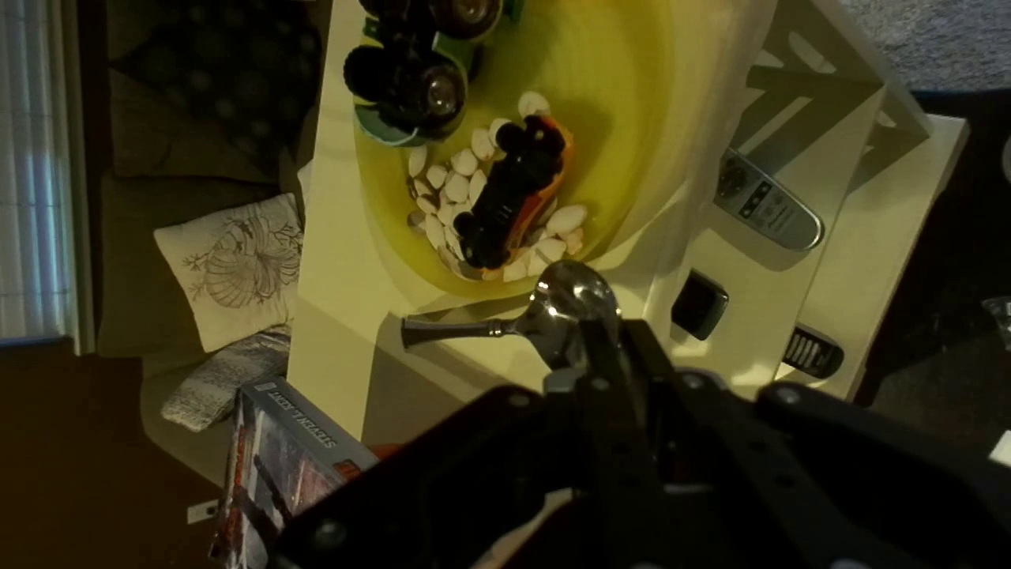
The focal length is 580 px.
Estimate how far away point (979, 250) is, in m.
0.75
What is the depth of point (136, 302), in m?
1.79
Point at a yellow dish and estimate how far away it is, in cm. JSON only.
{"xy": [584, 54], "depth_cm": 23.3}
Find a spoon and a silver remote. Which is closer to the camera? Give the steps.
Spoon: at (573, 299), depth ≈ 18.1 cm
Silver remote: at (756, 200), depth ≈ 51.1 cm
Comparison: 18.1 < 51.1
Answer: spoon
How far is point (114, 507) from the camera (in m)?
2.02
